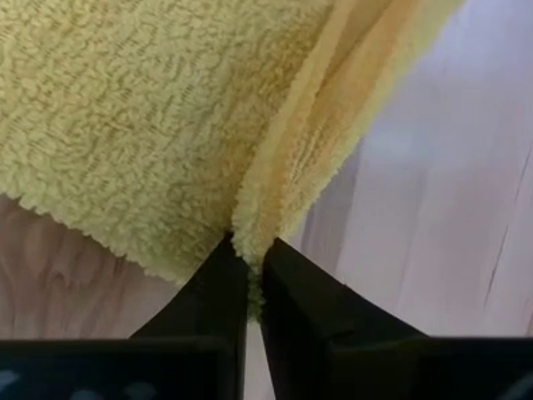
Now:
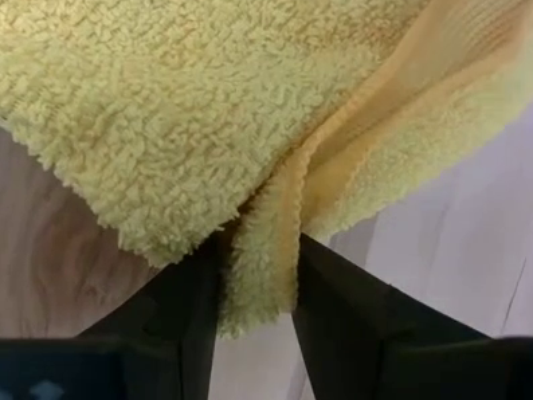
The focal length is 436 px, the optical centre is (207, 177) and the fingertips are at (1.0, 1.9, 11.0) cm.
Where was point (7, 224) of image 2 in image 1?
out of view
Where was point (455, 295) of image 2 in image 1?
[435, 279]
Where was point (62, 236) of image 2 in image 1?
[21, 223]
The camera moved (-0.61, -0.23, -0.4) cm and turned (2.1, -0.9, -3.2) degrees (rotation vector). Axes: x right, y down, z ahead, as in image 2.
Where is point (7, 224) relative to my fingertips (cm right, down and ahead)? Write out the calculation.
In image 1: out of view, so can't triangulate
Depth by eye ≈ 9.1 cm
Right of the camera = (x − centre x) × depth ÷ focal length = (7 − 207) × 9.1 ÷ 436 = -4.2 cm
Down from the camera = (y − centre y) × depth ÷ focal length = (224 − 177) × 9.1 ÷ 436 = 1.0 cm
Offset = (right, down, depth) − fingertips = (-4.2, 1.0, 9.1) − (1.0, 1.9, 11.0) = (-5.2, -0.9, -1.9) cm
If I closed now, would that point be between the fingertips? no
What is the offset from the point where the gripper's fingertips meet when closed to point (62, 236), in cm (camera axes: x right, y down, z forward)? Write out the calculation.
In image 1: (21, 223)
Lens distortion: small
Without the rotation = (21, 223) rotated by (-2.1, 0.9, 3.2) degrees = (26, 229)
Parallax in x = 26 − 62 = -36 px
Pixels from centre = 26 − 207 = -181 px
Depth = (focal length × move right − pixels from centre × move ahead) ÷ parallax = (436 × (-0.61) − (-181) × (-0.4)) ÷ (-36) = (-265.96 − 72.4) ÷ (-36) = -338.36 ÷ (-36) = 9.4 cm
Right of the camera = (x − centre x) × depth ÷ focal length = (62 − 207) × 9.4 ÷ 436 = -3.1 cm
Down from the camera = (y − centre y) × depth ÷ focal length = (236 − 177) × 9.4 ÷ 436 = 1.3 cm
Offset = (right, down, depth) − fingertips = (-3.1, 1.3, 9.4) − (1.0, 1.9, 11.0) = (-4.1, -0.6, -1.6) cm
If I closed now, would that point be between the fingertips? maybe
